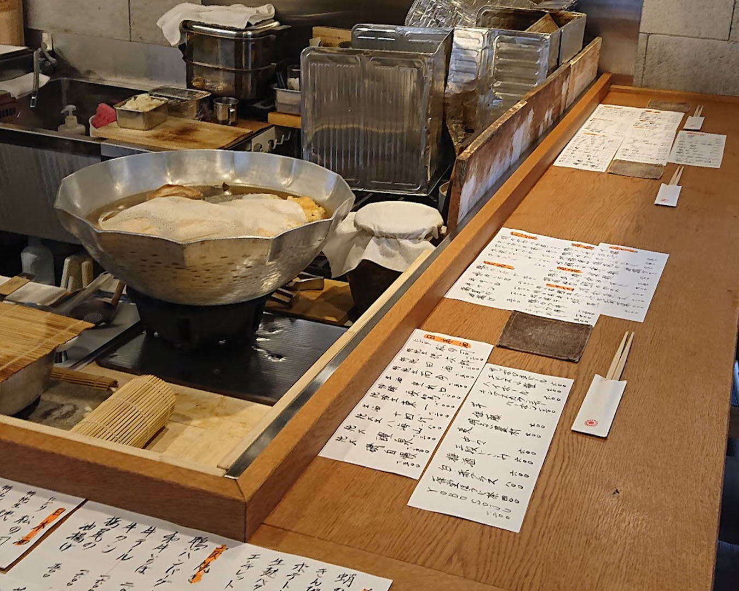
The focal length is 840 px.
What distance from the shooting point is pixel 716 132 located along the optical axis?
11.1ft

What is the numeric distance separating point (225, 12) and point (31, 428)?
10.6 feet

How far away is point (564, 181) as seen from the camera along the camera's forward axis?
2.70 metres

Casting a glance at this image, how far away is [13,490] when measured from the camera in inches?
43.2

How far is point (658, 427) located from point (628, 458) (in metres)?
0.12

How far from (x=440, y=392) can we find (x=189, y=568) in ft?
1.93

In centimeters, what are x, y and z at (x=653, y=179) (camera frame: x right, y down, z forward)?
(93, -38, 276)

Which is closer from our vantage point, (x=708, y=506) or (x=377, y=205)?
(x=708, y=506)

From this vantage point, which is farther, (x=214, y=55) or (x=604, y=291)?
(x=214, y=55)

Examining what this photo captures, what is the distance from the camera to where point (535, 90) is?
2.79 meters

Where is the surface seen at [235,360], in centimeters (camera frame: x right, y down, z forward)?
(-28, 14, 177)

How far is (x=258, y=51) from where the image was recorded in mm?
3994

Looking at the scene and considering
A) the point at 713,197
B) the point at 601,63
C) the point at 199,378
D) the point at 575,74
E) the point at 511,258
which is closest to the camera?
the point at 199,378

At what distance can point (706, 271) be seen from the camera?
2.05 m

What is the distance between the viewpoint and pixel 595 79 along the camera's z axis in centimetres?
394

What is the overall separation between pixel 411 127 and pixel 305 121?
37 centimetres

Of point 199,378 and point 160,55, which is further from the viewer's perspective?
point 160,55

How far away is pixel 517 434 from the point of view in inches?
52.6

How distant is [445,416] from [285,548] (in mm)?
412

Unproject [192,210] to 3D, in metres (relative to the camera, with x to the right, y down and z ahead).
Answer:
(-0.36, -0.17, 1.72)

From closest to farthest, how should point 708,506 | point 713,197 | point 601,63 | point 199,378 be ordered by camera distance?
point 708,506, point 199,378, point 713,197, point 601,63

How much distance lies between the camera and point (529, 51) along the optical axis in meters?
3.07

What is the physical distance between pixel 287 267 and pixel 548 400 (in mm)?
568
